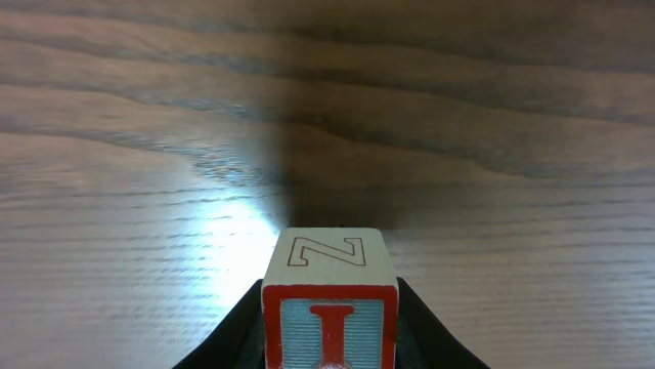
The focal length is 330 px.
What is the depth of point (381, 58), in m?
0.10
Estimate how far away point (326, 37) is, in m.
0.10
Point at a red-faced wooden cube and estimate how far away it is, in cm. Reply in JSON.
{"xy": [331, 285], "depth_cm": 7.2}
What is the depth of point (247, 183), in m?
0.11
